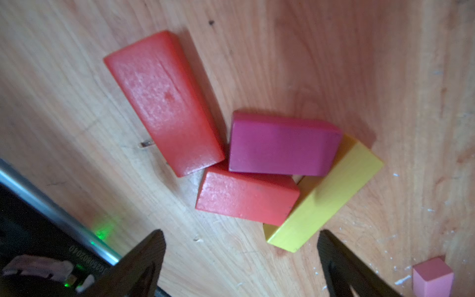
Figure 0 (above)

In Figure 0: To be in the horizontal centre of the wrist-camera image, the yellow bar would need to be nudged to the left.
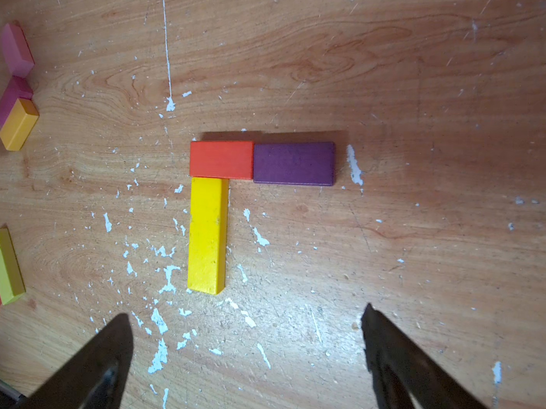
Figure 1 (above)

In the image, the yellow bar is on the left.
